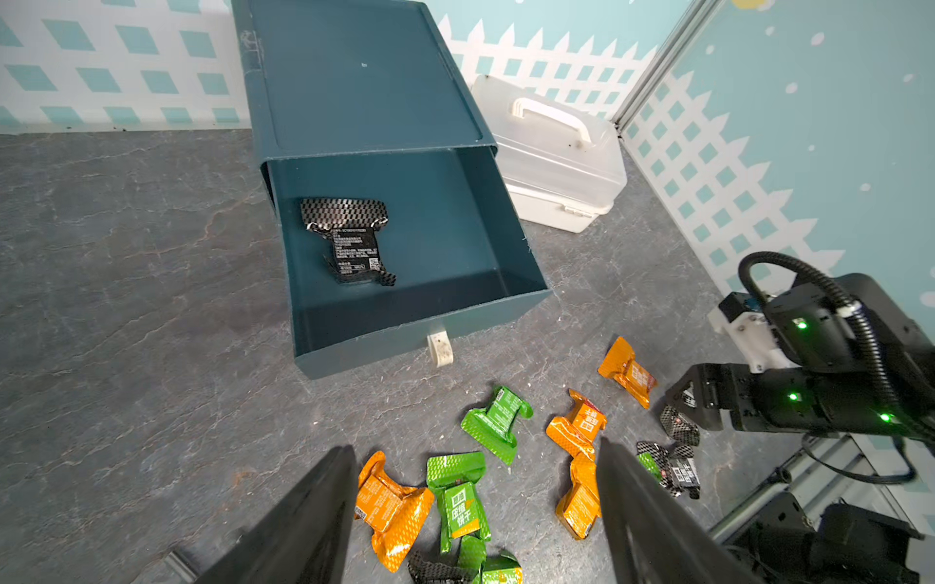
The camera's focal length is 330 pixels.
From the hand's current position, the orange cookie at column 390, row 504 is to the left.
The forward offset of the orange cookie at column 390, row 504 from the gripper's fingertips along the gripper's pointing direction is 135 millimetres.
